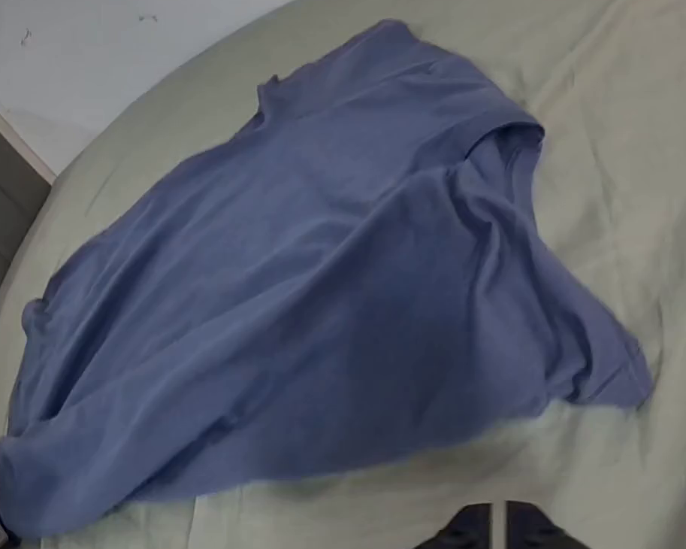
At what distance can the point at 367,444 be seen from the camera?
183mm

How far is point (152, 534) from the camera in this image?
0.23 m

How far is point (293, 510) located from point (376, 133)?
247 mm

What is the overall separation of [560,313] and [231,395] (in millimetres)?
175

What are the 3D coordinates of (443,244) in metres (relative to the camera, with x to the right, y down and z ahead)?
(0.051, -0.016, 0.217)

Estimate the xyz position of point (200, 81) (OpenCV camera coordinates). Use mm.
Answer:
(-287, -354, 750)

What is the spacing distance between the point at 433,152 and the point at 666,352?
18.0cm

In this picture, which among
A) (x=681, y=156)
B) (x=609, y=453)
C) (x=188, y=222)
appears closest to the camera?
(x=609, y=453)

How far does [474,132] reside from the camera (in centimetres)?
25.1

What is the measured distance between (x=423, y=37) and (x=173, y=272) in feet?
1.10

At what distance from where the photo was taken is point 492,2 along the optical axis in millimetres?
421

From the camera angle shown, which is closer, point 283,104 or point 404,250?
point 404,250

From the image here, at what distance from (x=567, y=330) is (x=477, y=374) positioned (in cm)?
4.4

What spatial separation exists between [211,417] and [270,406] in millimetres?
38

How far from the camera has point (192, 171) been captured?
426 mm

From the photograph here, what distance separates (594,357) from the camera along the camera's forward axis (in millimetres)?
148

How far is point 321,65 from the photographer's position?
43.3 cm

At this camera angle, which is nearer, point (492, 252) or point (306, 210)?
point (492, 252)

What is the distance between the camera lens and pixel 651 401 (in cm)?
13.1

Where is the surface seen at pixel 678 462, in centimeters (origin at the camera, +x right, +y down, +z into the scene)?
(12.1, 7.0, 11.3)

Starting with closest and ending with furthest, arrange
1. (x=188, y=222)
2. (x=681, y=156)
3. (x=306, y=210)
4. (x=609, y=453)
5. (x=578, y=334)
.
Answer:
(x=609, y=453), (x=578, y=334), (x=681, y=156), (x=306, y=210), (x=188, y=222)

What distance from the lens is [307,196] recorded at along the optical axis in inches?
12.17

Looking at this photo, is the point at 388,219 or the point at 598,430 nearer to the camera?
the point at 598,430
